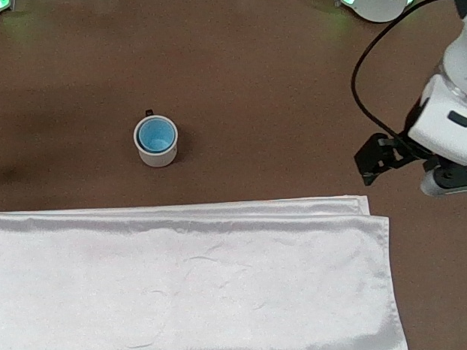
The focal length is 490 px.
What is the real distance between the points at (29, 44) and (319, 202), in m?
0.81
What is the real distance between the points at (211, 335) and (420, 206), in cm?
54.4
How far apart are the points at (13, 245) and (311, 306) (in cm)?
64.7
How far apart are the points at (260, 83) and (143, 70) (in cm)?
29.0
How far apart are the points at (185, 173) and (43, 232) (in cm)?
34.1
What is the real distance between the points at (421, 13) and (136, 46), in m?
0.73
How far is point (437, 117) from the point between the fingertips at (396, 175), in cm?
21.5
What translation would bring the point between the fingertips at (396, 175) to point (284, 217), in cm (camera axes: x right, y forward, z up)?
-6.4, 39.4, -8.8
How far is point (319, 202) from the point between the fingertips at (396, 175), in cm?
41.4
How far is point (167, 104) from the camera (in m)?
1.19
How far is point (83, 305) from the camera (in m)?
1.03
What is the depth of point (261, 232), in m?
1.07
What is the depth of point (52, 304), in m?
1.03
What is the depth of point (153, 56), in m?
1.23
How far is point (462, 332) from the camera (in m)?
1.00
